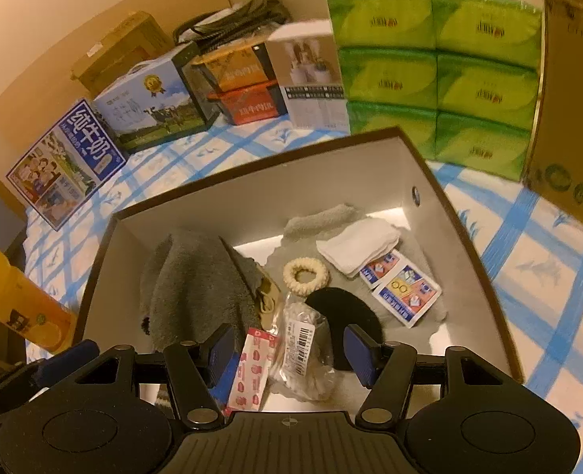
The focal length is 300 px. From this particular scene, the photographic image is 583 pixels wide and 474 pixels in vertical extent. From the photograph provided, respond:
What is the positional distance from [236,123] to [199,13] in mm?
1174

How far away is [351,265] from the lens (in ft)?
0.912

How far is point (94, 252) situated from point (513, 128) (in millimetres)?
719

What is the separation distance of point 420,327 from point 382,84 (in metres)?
0.303

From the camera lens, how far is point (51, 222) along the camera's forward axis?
1.954 ft

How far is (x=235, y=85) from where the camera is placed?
53.7 centimetres

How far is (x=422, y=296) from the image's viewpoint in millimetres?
249

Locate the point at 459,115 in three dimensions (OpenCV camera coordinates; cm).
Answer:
(21.4, -16.0, 31.5)

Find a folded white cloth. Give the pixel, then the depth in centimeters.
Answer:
[357,244], 29.3 centimeters

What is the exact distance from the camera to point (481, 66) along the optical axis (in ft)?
0.821

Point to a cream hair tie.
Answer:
(305, 274)

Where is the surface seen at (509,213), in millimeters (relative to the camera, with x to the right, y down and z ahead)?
(271, -35, 296)

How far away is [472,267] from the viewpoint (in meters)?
0.168

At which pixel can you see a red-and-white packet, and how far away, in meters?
(252, 372), 0.238 meters

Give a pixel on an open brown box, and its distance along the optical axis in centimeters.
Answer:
(261, 165), 29.1 centimeters

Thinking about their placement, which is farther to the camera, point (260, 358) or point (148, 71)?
point (148, 71)

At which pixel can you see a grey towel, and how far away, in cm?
(198, 286), 27.5 cm

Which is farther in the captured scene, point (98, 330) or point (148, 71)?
point (148, 71)

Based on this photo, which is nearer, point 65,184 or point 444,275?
point 444,275

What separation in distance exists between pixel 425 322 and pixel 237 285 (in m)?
0.183

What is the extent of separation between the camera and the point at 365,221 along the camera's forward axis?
0.321 metres

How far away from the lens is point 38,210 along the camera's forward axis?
558 millimetres
